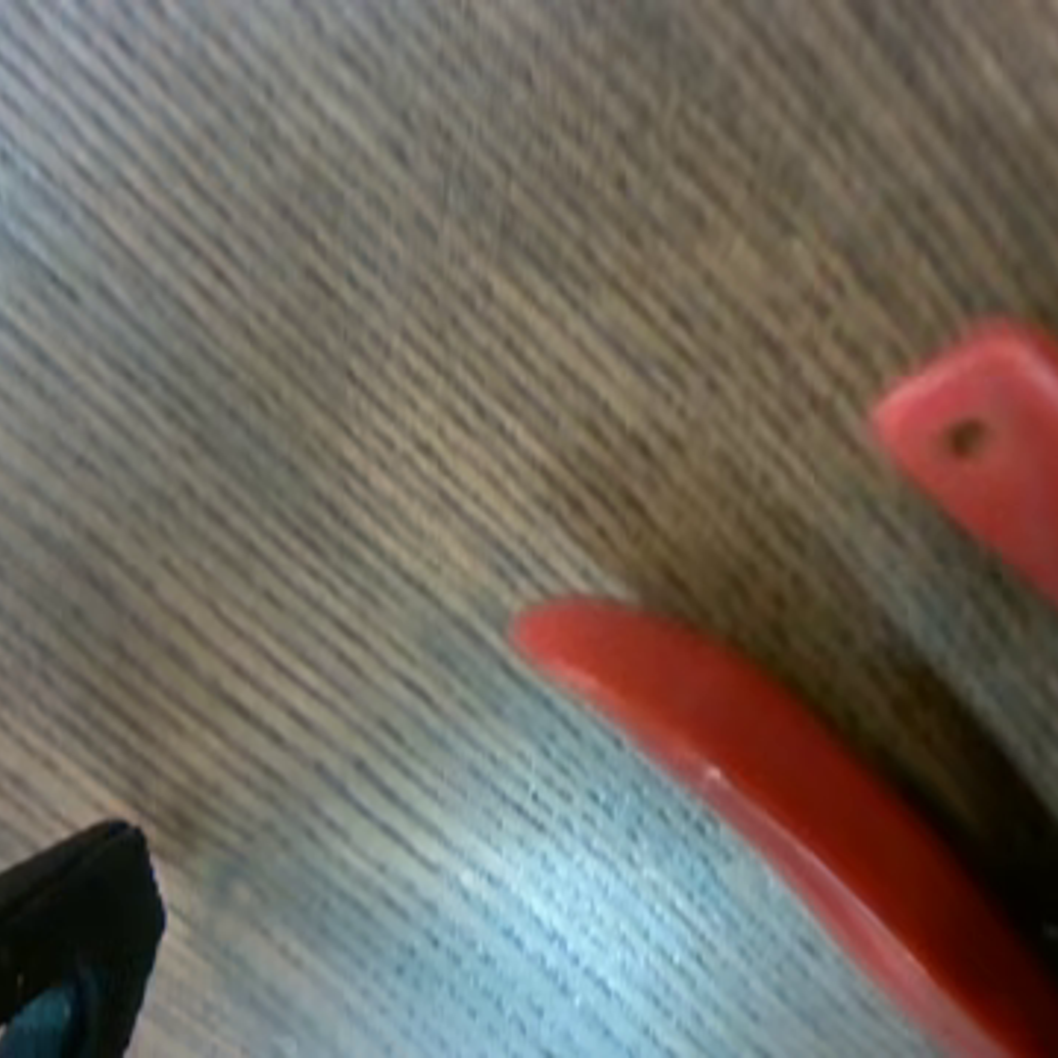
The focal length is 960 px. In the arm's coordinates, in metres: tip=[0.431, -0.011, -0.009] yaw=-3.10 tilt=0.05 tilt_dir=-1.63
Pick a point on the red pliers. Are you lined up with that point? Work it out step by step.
Red pliers: pixel (1021, 442)
Where the gripper would land: (615, 853)
Error right in the image ≈ 0.033 m
Error up in the image ≈ 0.045 m
Image right, in the arm's axes = (cos(yaw), sin(yaw)) = (cos(-3.10), sin(-3.10)) = (-0.999, -0.042)
Image up, in the arm's axes = (-sin(yaw), cos(yaw)) = (0.042, -0.999)
Move = error right × image right + error up × image up = 0.033 × (-0.999, -0.042) + 0.045 × (0.042, -0.999) = (-0.031, -0.046) m
Goal = tip + move = (0.431, -0.011) + (-0.031, -0.046) = (0.400, -0.057) m
Distance to move = √((-0.031)² + (-0.046)²) = 0.055 m
Lined up (within 0.02 m)? 0.055 ≥ 0.02, so no
